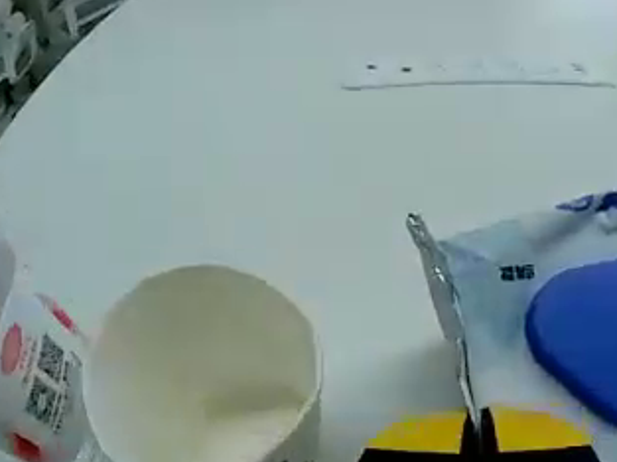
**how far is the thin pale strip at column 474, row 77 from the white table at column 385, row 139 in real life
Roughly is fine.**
about 135 millimetres

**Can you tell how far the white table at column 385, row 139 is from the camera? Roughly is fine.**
about 298 millimetres

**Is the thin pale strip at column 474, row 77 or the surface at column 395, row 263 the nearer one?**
the surface at column 395, row 263

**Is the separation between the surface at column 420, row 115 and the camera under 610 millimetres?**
yep

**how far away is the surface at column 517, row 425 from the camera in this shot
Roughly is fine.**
about 87 millimetres

